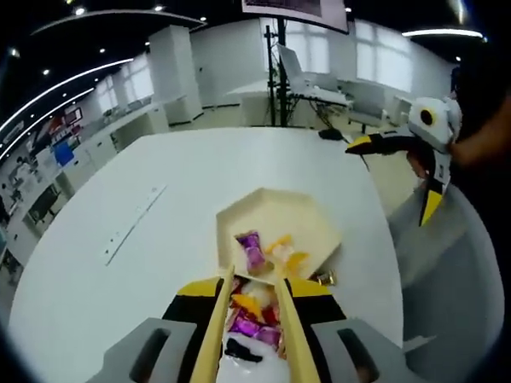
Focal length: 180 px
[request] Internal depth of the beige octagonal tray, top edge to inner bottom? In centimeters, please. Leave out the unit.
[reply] 2.6
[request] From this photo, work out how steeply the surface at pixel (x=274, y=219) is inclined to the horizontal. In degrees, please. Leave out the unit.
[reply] 1
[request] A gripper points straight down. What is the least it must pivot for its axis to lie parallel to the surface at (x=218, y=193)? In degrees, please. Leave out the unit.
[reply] 90
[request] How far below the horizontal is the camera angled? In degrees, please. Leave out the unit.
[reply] 39
